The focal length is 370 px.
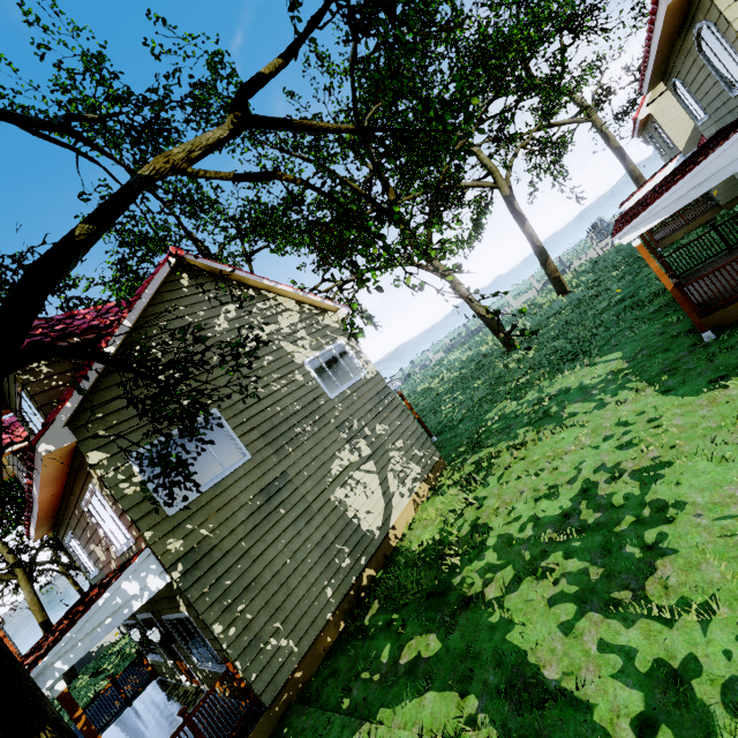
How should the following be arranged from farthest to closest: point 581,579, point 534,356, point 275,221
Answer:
point 275,221, point 534,356, point 581,579

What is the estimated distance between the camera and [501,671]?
4633 mm

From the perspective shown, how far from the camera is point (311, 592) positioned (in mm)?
7840

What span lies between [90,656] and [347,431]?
25.5 metres

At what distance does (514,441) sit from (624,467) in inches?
161

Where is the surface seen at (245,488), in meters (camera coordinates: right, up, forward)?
(-2.69, -2.59, 8.02)

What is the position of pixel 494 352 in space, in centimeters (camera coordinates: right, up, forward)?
(881, 118, 2597)

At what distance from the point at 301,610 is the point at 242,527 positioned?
207cm

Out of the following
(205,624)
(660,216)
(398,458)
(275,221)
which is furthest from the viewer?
(275,221)

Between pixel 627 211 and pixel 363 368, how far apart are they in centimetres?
973

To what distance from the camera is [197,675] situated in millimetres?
8438

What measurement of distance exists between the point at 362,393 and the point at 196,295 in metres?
5.45

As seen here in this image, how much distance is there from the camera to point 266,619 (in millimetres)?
7082

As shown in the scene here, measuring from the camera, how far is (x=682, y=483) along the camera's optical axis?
5.36m

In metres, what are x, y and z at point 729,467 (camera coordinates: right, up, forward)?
(4.95, -1.35, 5.07)

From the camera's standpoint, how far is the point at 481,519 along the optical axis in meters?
8.05

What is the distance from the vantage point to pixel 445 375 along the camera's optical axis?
1239 inches

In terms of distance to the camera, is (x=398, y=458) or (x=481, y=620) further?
(x=398, y=458)

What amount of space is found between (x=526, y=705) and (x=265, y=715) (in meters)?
4.81

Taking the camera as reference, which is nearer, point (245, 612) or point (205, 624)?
point (205, 624)

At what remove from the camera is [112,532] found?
7.76 meters

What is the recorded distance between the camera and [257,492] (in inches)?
320

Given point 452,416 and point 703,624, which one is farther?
point 452,416
